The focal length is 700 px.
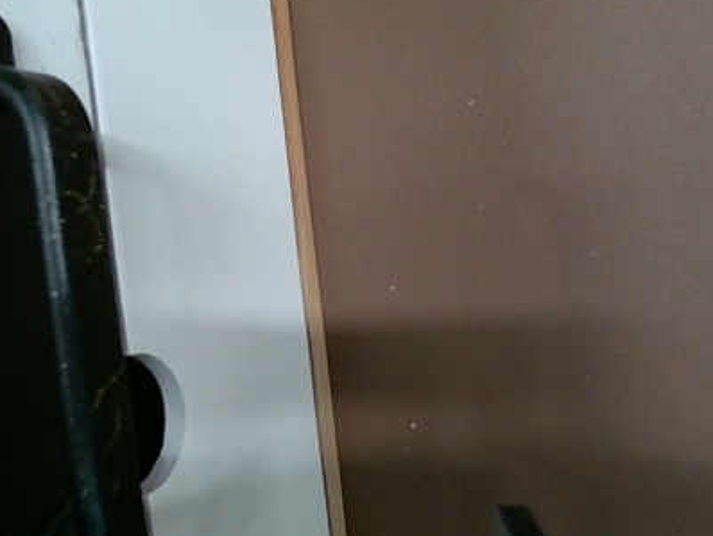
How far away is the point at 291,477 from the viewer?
262 millimetres

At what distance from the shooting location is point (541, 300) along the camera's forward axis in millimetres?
253

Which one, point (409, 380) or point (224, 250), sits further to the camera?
point (409, 380)

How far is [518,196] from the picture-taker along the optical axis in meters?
0.25

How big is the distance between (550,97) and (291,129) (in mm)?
101

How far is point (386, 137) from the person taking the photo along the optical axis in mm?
274

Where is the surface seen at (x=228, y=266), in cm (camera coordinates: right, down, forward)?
(-4.4, -0.1, 23.7)

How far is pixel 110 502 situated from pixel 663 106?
0.20 meters

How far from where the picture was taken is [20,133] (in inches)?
6.02

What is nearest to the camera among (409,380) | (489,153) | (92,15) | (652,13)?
(92,15)

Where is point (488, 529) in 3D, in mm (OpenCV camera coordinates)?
(51, 101, 268)

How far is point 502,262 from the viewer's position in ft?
0.84

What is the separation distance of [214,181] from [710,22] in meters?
0.17

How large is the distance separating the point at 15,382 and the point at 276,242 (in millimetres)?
134

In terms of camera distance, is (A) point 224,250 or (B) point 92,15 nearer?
(B) point 92,15

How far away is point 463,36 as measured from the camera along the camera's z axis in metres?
0.26

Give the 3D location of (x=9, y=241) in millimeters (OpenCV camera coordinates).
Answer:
(-75, -6, 147)

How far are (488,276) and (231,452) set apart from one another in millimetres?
112

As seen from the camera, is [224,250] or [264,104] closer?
[224,250]

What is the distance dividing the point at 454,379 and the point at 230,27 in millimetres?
155

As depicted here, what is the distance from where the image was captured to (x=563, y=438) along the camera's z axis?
25.3cm

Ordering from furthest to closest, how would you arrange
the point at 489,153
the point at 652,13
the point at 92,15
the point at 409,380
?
the point at 409,380, the point at 489,153, the point at 652,13, the point at 92,15

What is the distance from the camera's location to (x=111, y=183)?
0.623ft
